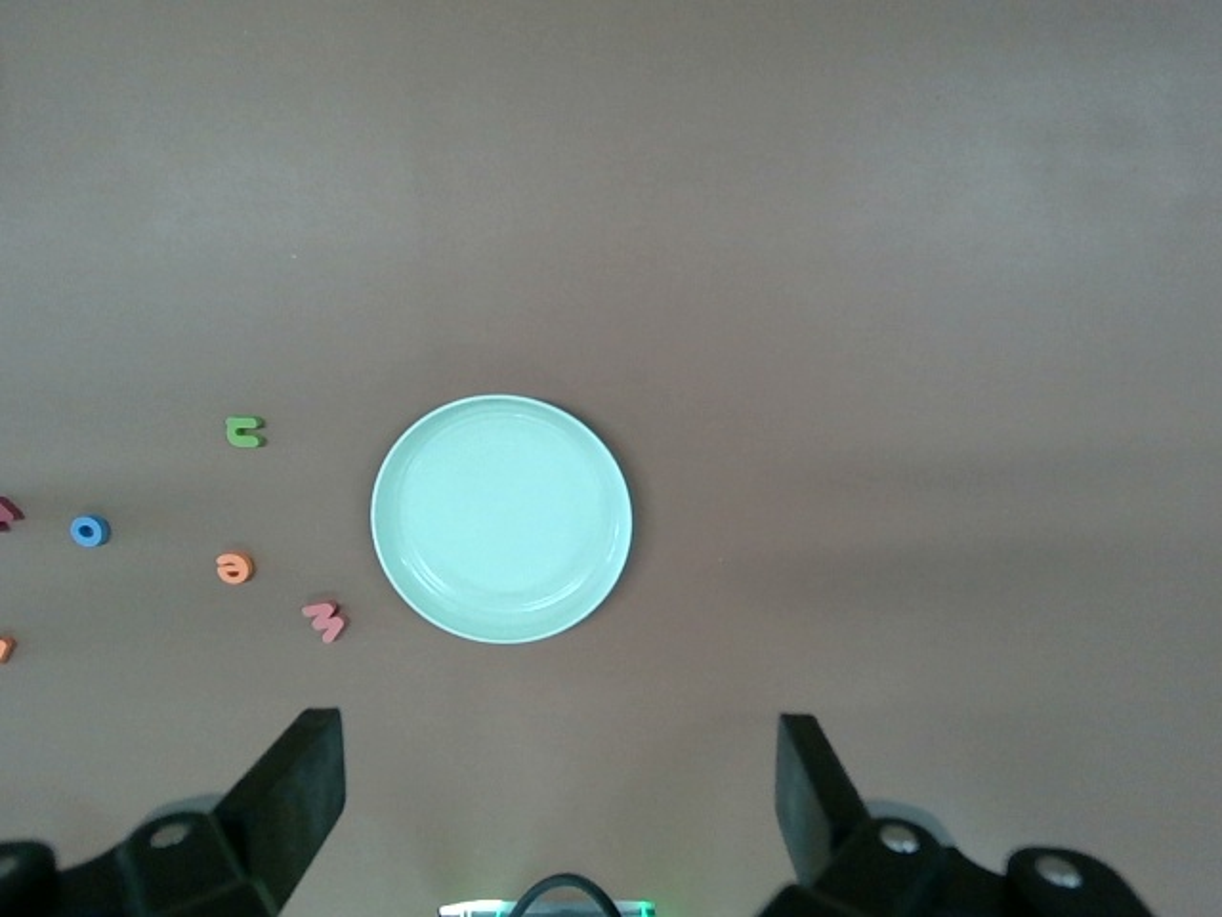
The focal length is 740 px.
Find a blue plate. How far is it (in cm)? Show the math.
Location: (503, 507)
Edge pixels: (371, 519), (631, 519)
Span in the image = 631 - 371 = 260 px
True span ≈ 19.9 cm
Depth = focal length × true span / span in the image = 740 × 19.9 / 260 = 56.6 cm
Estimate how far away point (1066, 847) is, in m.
0.655
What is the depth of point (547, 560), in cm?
59.4
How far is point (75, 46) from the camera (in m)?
0.514
